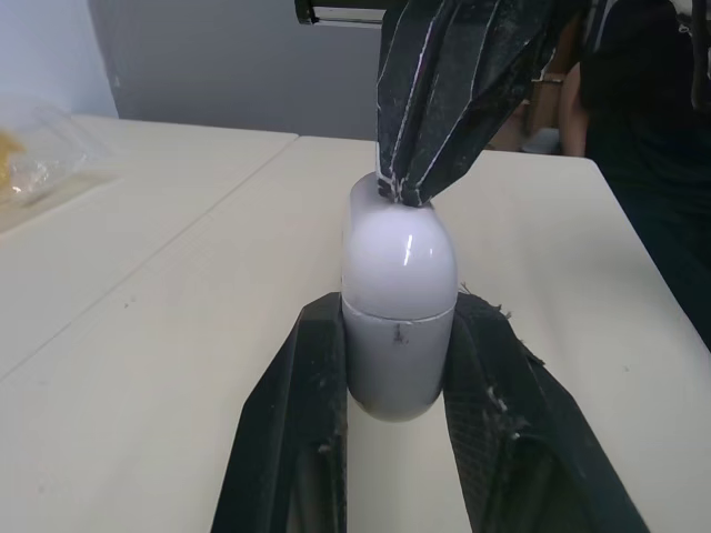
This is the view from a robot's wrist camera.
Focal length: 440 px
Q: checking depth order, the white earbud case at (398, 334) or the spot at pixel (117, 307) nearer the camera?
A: white earbud case at (398, 334)
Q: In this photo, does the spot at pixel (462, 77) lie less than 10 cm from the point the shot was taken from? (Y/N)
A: Y
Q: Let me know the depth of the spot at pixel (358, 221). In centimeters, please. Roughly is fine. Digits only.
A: 8
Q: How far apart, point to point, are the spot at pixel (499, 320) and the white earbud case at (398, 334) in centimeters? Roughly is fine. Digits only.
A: 2
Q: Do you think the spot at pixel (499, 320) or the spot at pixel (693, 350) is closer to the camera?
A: spot at pixel (499, 320)
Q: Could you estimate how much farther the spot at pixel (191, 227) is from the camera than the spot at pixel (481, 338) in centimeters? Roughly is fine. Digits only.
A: 32
